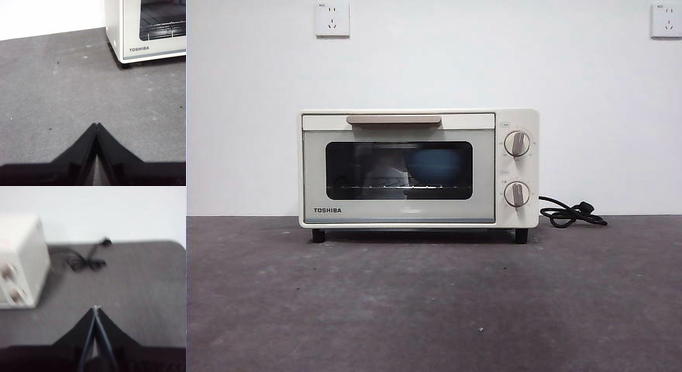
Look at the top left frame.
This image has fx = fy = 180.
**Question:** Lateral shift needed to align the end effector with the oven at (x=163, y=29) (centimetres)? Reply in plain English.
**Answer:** The horizontal offset in the image from the tool tip to the oven at (x=163, y=29) is 13.2 cm to the right.

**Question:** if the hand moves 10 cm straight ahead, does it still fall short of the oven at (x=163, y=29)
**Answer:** Yes

